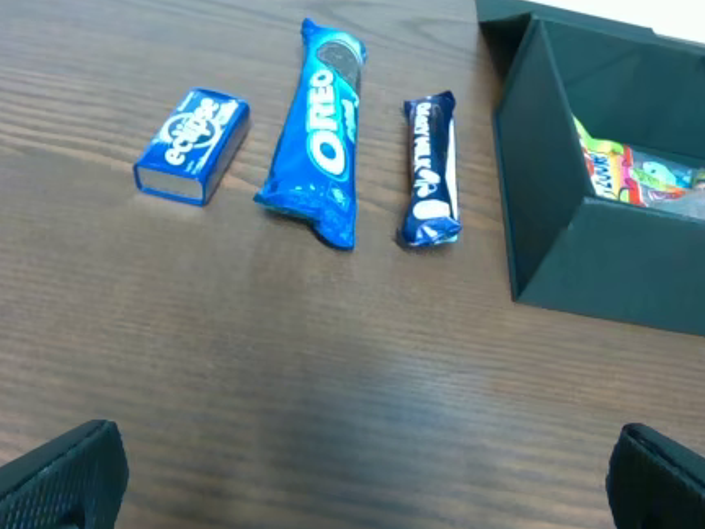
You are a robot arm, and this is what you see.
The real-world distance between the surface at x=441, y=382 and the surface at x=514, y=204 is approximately 12.9 cm.
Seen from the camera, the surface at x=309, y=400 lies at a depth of 23.0 cm.
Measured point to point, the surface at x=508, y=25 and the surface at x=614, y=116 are 15.5 cm apart.
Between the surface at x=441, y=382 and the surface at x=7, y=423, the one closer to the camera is the surface at x=7, y=423.
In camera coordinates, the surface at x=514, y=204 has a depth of 31.8 cm.
